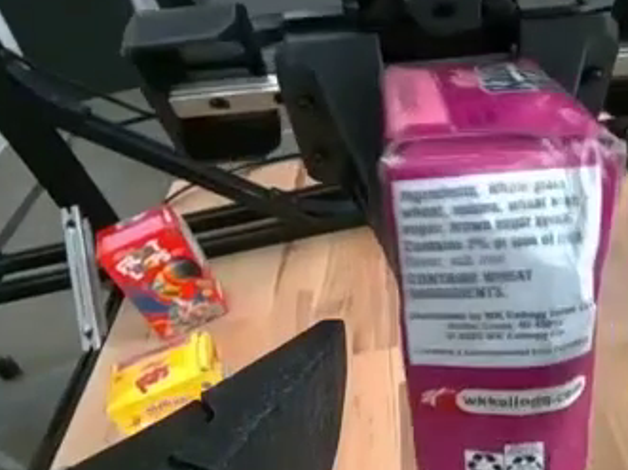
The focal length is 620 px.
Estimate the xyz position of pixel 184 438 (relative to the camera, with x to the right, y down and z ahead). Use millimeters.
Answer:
(-13, 21, 67)

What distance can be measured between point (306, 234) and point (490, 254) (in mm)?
640

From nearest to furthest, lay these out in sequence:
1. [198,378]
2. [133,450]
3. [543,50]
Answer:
[133,450], [543,50], [198,378]

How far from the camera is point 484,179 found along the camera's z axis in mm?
80

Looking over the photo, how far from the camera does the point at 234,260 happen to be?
2.418ft

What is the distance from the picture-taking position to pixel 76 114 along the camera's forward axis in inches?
25.53

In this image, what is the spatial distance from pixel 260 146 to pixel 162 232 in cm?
38.8

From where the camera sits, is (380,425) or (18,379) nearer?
(380,425)

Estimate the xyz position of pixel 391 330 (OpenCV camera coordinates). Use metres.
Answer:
(0.074, 0.089, 0.570)

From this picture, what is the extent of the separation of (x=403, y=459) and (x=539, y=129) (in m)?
0.43

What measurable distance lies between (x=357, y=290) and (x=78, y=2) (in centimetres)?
332.5

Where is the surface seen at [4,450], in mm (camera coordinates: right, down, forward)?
(-782, 559, 1776)

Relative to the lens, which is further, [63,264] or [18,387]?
[18,387]

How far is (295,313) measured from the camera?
0.63 meters

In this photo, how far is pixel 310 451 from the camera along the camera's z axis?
3.39 inches

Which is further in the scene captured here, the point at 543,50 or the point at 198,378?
the point at 198,378

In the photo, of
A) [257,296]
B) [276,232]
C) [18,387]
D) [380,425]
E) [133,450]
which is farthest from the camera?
[18,387]

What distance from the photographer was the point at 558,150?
7.8cm

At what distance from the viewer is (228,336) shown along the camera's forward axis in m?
0.64

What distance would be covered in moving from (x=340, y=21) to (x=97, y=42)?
3.69 metres

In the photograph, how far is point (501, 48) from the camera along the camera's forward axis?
188mm

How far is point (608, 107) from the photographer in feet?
0.68

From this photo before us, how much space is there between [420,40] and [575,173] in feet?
0.41
